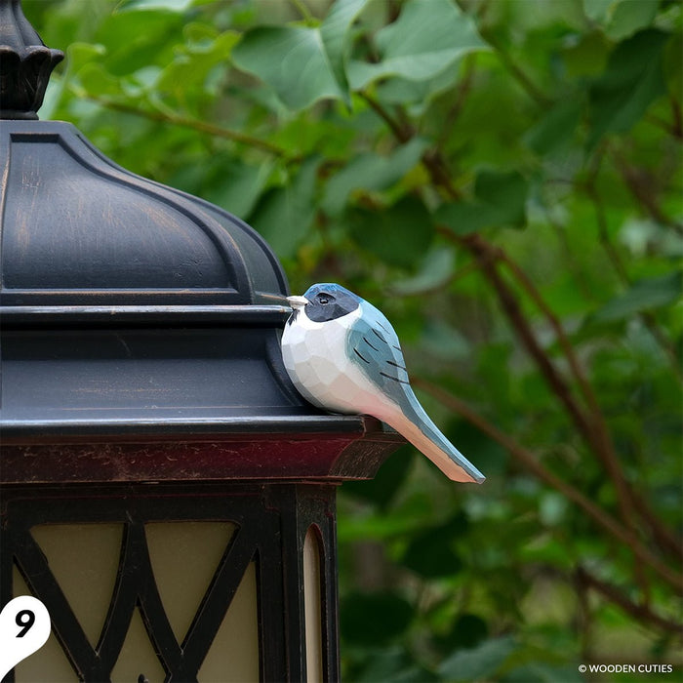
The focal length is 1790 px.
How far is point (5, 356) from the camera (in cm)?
66.1
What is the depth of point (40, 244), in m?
0.685
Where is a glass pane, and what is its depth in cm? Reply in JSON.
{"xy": [185, 565], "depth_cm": 68.2}
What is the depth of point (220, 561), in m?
0.683
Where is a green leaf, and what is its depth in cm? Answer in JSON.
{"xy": [627, 84], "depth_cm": 109.2}
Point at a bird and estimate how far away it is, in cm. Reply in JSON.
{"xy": [360, 371], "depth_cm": 66.7}
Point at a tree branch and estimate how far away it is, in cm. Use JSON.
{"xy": [192, 126], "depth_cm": 117.2}
